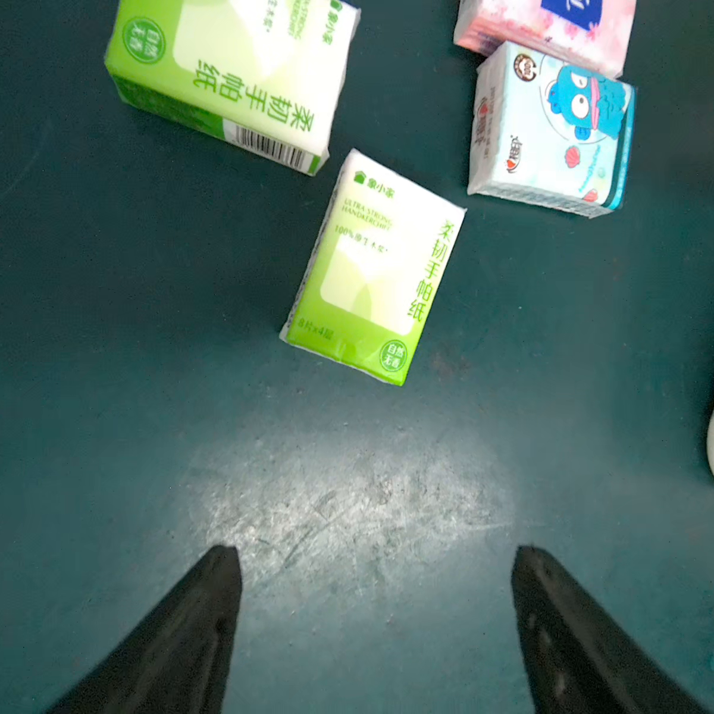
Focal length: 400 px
Prompt: For a robot that picked up the pink packet at (581, 31), which way would it carry it to reach the green packet at (382, 249), left or right in the frame?
Response: left

Prompt: Vertically in the image, from the pink packet at (581, 31) to the green packet at (382, 249): up or down?
Response: down

